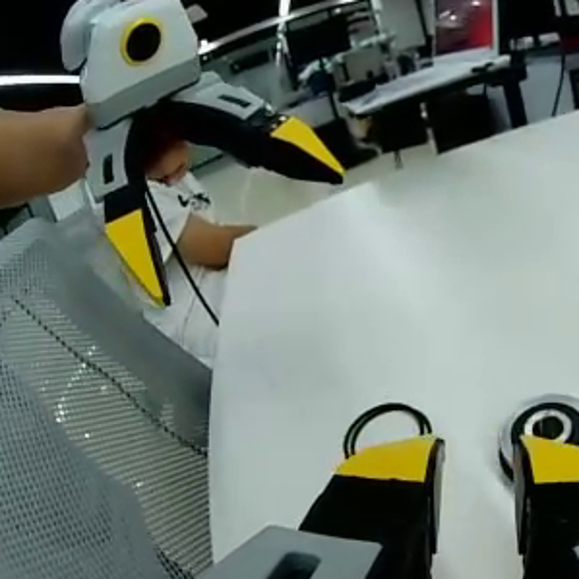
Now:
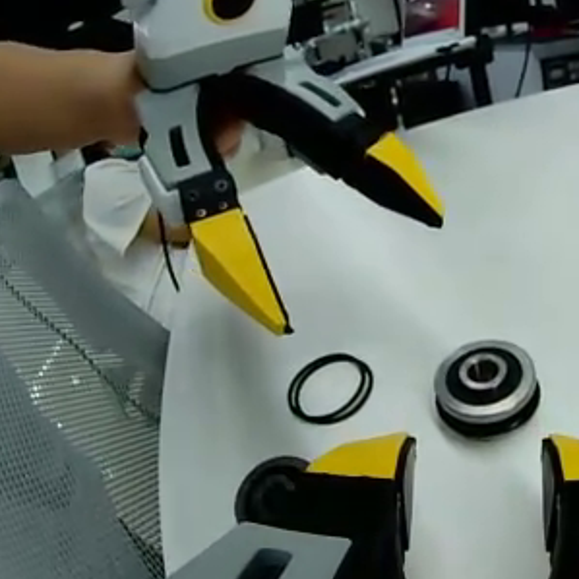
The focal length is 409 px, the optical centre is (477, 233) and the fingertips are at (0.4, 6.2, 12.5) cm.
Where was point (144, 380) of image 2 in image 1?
[173, 409]
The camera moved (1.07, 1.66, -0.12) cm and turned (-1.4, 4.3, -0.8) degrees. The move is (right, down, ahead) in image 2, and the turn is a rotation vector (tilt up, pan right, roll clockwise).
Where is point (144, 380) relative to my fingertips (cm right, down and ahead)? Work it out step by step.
Same point in image 1: (173, 409)
Lens distortion: too large to triangulate
Depth by eye ≈ 20.6 cm
Right of the camera ≈ -23.9 cm
Down from the camera ≈ 10.5 cm
From the fingertips = (right, down, depth) - fingertips = (-23.9, 10.5, 20.6) - (0.4, 6.2, 12.5) = (-24.3, 4.3, 8.1) cm
Between the fingers? no
